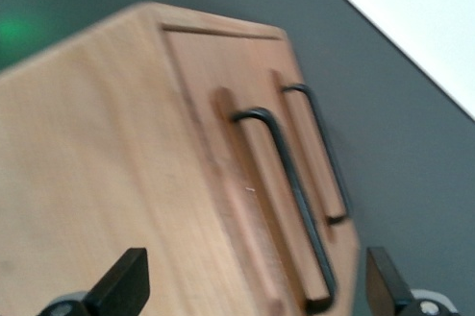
Prompt: In the wrist view, how should the gripper be shifted to sit in line with the handle at (315,304)?
A: 2 inches right, then 4 inches down B: 2 inches left, then 4 inches down C: 2 inches left, then 4 inches up D: 2 inches right, then 4 inches up
Response: A

Prompt: From the fingertips, how far forward (along the gripper axis) is the handle at (315,304)?
A: 5 inches B: 3 inches C: 8 inches
Response: A

